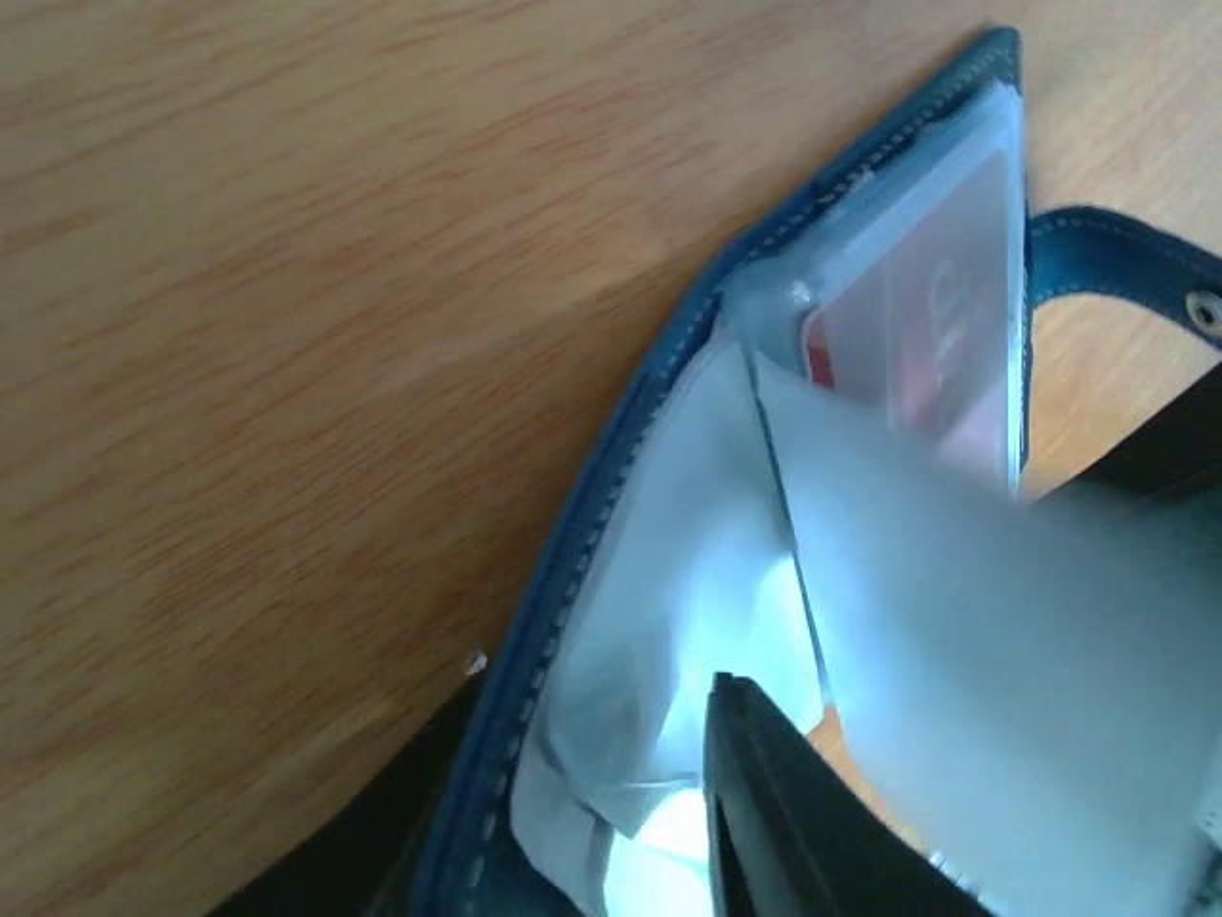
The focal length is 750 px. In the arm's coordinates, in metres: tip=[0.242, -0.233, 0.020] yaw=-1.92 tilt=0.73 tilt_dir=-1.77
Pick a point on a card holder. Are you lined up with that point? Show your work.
Card holder: pixel (1083, 249)
Where the gripper would land if lowered vertically: (609, 717)
Offset right in the image ~ 0.121 m
Offset up in the image ~ 0.053 m
Image right, in the arm's axes = (cos(yaw), sin(yaw)) = (cos(-1.92), sin(-1.92)) = (-0.342, -0.940)
Image up, in the arm's axes = (-sin(yaw), cos(yaw)) = (0.940, -0.342)
Move = offset right * image right + offset up * image up = 0.121 * (-0.342, -0.940) + 0.053 * (0.940, -0.342) = (0.008, -0.132) m
Goal = tip + move = (0.242, -0.233) + (0.008, -0.132) = (0.250, -0.365) m
Length of the move = sqrt(0.008**2 + (-0.132)**2) = 0.132 m
Lined up (within 0.02 m)? 0.132 >= 0.02, so no
